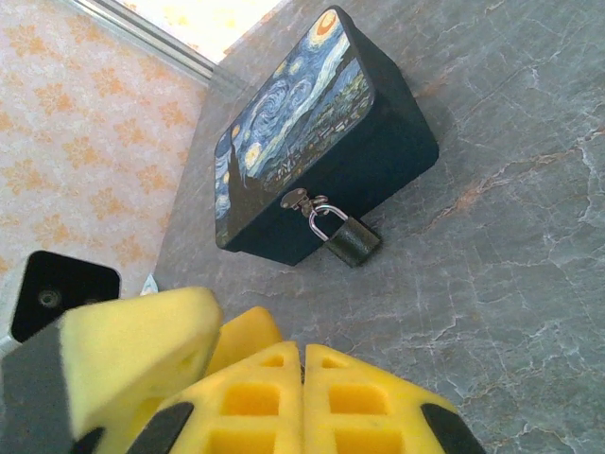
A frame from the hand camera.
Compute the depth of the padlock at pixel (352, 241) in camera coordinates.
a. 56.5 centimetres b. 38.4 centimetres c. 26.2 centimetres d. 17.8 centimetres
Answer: c
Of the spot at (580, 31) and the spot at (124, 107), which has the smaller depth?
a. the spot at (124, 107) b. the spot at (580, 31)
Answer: b
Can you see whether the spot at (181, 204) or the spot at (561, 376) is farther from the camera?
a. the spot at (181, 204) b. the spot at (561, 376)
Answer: a
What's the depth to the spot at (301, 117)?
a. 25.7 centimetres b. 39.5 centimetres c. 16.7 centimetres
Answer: a
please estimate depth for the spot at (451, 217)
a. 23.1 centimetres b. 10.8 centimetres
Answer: a
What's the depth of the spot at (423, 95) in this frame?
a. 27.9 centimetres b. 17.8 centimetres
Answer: a
